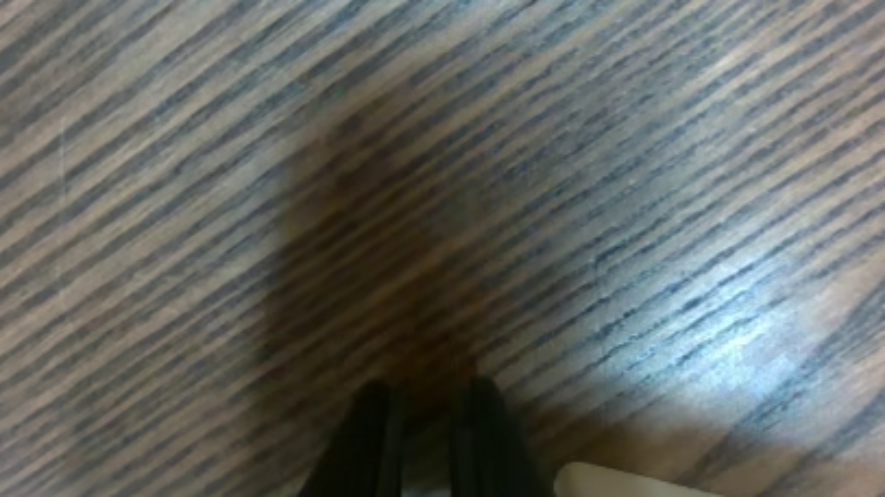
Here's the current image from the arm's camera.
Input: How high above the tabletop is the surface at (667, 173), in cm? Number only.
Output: 0.0
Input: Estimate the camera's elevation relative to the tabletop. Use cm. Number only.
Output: 9.1
